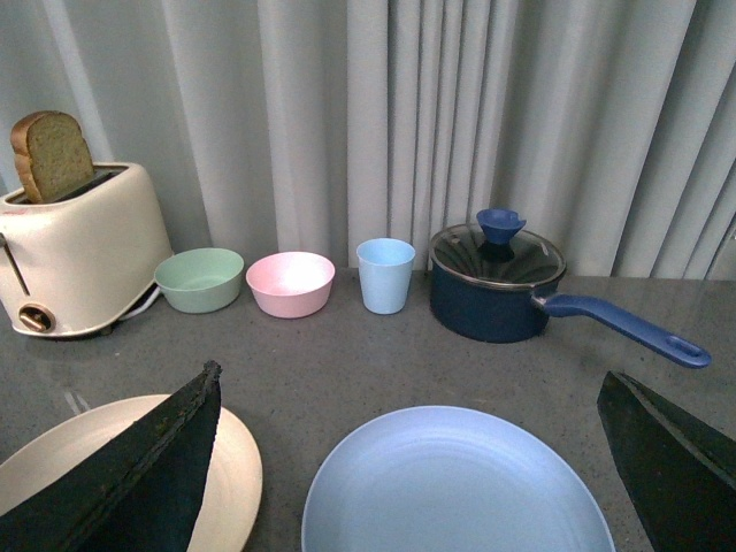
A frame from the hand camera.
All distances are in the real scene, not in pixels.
The distance separating the spot at column 597, row 382 and the spot at column 223, row 335 is roughly 17.2 inches.
Measured from the camera, the spot at column 404, row 488 is 14.9 inches away.
distance from the spot at column 523, row 368 to the spot at column 361, row 314 is roughly 8.4 inches
Relative to the camera, the spot at column 523, row 368 sits at a depth of 20.5 inches.
The z-distance from the camera to the spot at column 597, row 382 is 19.8 inches.
